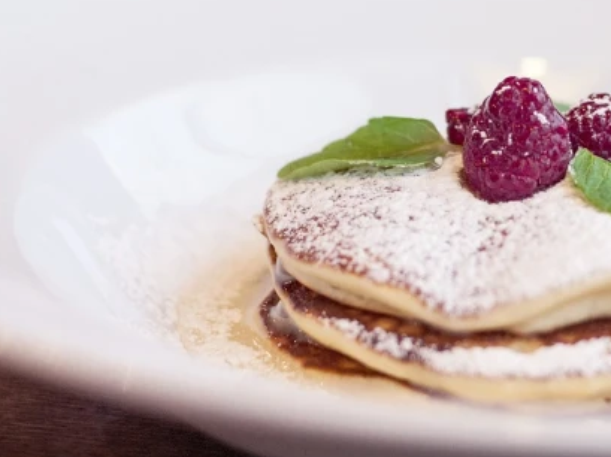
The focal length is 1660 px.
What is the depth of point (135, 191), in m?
0.344
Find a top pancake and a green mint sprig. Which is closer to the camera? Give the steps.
Top pancake: at (535, 238), depth: about 27.9 cm
Green mint sprig: at (374, 150), depth: about 31.7 cm
Compare the depths: 27.9 < 31.7
Closer to the camera: top pancake
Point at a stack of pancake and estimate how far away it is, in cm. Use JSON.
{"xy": [544, 283], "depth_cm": 26.8}
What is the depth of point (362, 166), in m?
0.316
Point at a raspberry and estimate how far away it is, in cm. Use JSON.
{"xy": [516, 142], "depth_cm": 29.2}
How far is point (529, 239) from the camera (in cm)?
27.9
